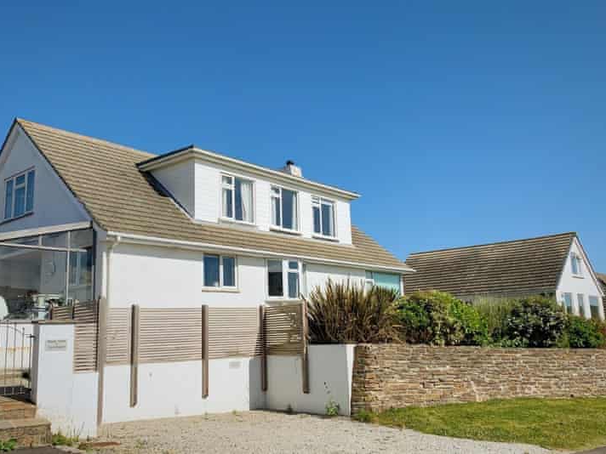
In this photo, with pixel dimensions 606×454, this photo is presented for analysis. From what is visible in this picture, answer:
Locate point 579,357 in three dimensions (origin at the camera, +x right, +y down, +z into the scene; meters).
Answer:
(9.92, 4.70, 21.46)

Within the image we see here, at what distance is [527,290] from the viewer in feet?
110

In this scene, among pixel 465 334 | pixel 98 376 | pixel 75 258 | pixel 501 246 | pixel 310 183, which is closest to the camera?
pixel 98 376

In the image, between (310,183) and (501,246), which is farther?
(501,246)

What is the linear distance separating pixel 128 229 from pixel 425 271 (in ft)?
89.5

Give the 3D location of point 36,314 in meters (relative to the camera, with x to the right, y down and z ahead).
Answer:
(-7.09, 2.32, 15.66)

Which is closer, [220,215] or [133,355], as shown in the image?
[133,355]

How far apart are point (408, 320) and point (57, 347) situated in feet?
34.4

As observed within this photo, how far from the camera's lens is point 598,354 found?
22302 mm

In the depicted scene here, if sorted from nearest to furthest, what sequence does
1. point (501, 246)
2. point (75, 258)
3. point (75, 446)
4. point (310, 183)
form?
1. point (75, 446)
2. point (75, 258)
3. point (310, 183)
4. point (501, 246)

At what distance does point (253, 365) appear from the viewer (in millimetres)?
17683

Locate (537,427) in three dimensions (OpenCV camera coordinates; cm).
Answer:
(545, 466, 1386)

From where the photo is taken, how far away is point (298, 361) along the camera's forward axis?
666 inches

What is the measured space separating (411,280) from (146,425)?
27.7 meters

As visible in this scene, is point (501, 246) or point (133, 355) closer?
point (133, 355)

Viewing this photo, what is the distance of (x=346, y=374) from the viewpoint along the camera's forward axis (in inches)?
613

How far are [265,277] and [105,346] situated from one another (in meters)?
6.65

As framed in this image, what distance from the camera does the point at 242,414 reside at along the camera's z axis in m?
16.4

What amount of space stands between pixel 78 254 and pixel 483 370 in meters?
12.2

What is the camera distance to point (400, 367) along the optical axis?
16086 millimetres

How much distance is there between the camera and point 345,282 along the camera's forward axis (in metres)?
22.6

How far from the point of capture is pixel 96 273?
49.2ft

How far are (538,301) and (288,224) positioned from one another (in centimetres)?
1001
